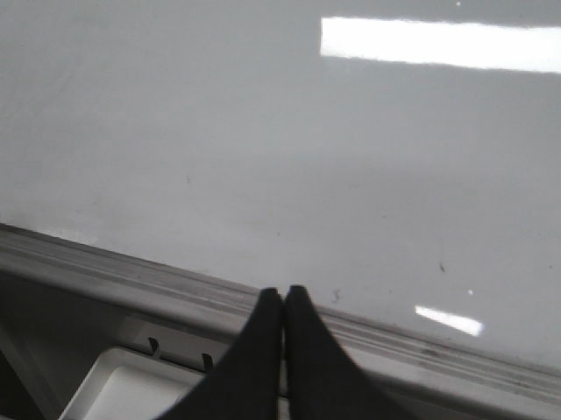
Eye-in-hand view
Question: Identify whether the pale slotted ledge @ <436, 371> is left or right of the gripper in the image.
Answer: right

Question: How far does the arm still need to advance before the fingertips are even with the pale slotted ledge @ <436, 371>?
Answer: 1.8 centimeters

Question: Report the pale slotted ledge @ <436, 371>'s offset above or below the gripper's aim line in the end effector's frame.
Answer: 3.5 centimeters down

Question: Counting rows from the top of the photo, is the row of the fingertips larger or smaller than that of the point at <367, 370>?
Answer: smaller

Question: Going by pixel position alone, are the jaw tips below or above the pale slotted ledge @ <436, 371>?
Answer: above

